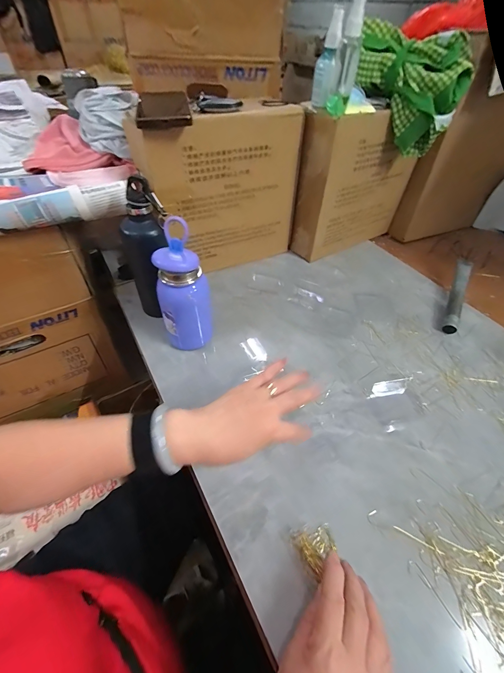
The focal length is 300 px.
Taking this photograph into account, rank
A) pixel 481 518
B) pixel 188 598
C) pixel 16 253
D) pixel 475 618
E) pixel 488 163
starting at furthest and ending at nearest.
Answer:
pixel 188 598
pixel 488 163
pixel 16 253
pixel 481 518
pixel 475 618

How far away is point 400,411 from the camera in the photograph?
434 mm

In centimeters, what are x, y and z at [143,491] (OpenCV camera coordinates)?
(-20.1, 28.6, 55.3)

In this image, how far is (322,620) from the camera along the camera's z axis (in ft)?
0.804

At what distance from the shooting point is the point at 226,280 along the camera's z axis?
621mm

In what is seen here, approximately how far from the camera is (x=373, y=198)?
0.673 metres

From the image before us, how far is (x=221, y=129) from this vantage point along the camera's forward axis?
480 mm

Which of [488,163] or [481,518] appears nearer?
[481,518]

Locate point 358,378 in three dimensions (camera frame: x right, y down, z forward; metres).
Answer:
(0.168, 0.067, 0.473)

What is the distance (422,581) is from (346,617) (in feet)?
0.366

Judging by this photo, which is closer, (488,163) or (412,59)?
(412,59)

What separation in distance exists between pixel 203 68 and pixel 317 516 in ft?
2.717

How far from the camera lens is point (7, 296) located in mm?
519

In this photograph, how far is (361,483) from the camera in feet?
1.194

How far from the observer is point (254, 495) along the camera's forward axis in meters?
0.351

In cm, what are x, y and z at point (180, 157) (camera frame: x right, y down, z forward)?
(-11.3, -28.5, 47.7)

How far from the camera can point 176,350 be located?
1.624ft

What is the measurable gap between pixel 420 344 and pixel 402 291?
0.503 ft

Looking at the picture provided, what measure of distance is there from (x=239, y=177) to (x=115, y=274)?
317 millimetres

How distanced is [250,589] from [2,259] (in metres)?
0.576

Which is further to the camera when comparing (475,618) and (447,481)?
(447,481)

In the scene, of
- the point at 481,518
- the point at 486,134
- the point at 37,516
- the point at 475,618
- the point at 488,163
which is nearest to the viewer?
the point at 475,618

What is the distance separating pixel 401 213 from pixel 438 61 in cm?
30.2
